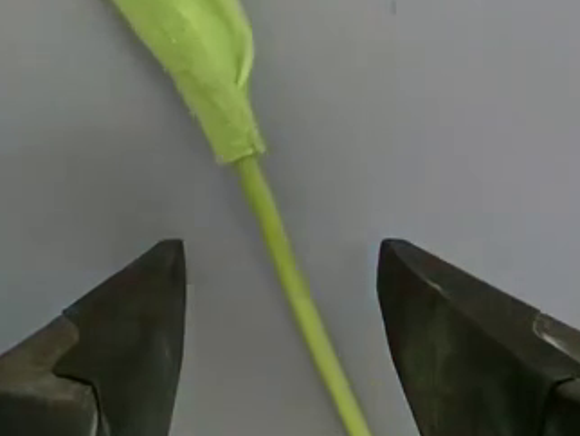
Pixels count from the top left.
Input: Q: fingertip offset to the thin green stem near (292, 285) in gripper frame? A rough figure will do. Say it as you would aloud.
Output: Right: three millimetres, down: seven millimetres, forward: six millimetres
